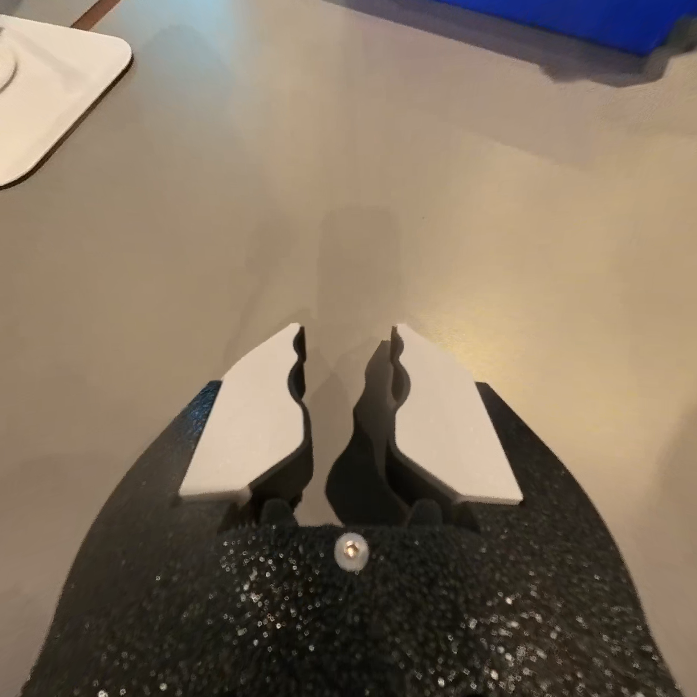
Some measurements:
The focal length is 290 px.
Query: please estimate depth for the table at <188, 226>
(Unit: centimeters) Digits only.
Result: 18.3
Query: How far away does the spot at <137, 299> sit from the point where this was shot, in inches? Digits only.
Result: 6.6
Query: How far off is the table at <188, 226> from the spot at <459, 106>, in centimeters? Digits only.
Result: 20.7
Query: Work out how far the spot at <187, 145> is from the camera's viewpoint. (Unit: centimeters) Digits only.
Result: 20.6
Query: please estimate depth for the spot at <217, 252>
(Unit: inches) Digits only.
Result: 6.9
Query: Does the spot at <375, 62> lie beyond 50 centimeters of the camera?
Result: No.
